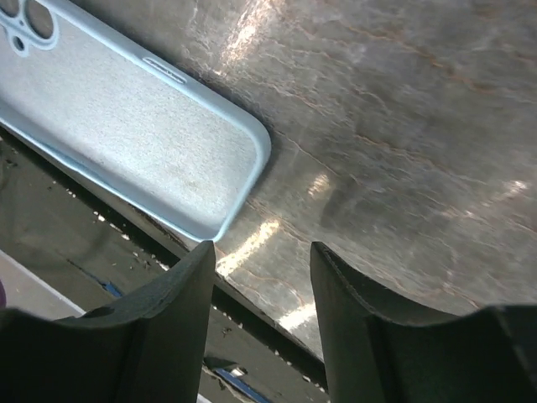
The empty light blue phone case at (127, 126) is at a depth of 16 cm.
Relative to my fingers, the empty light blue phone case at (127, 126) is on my left.
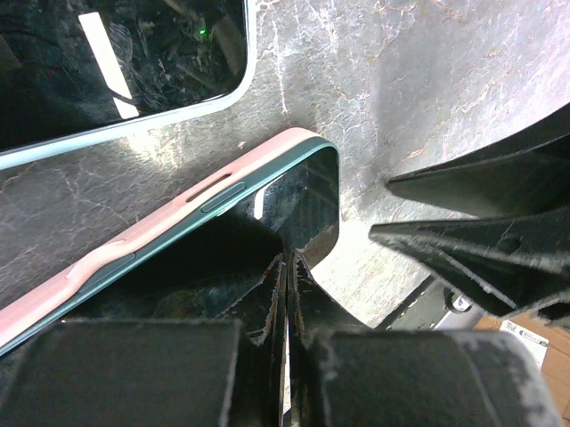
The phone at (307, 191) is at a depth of 14 cm.
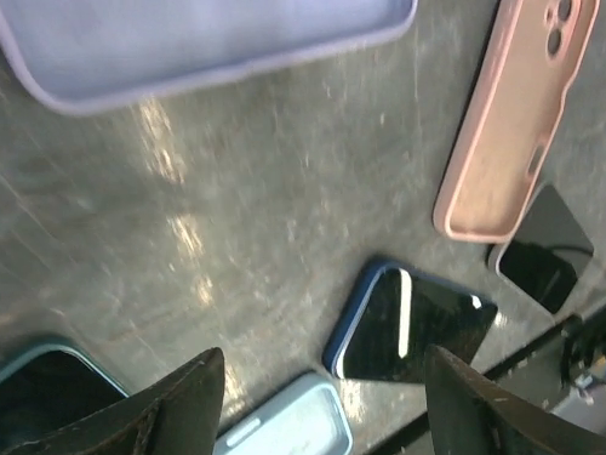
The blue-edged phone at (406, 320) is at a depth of 28 cm.
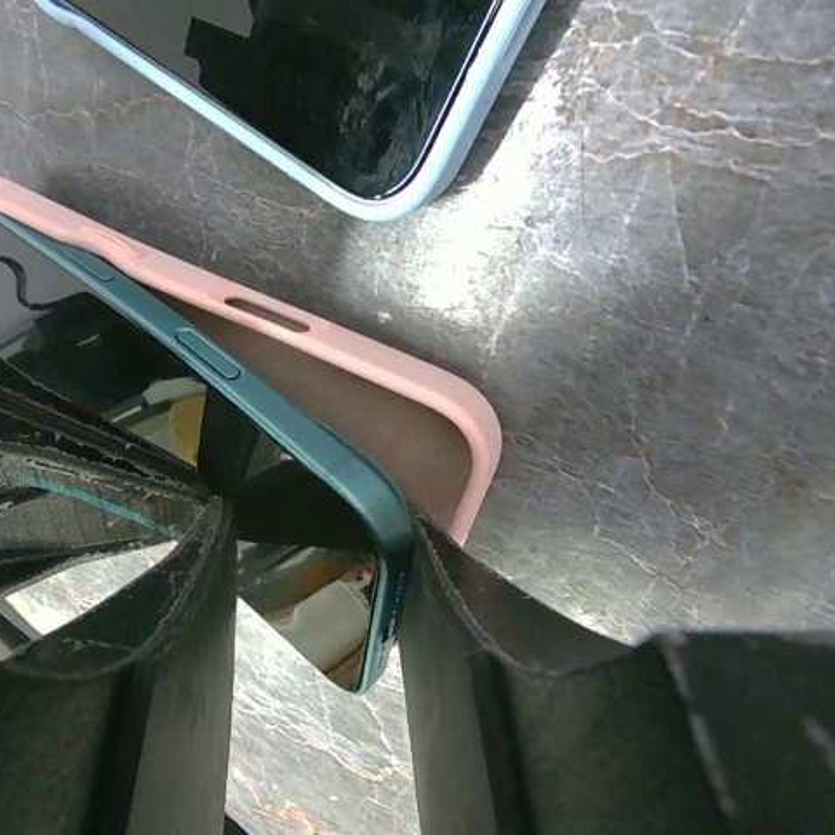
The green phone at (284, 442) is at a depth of 12 cm.
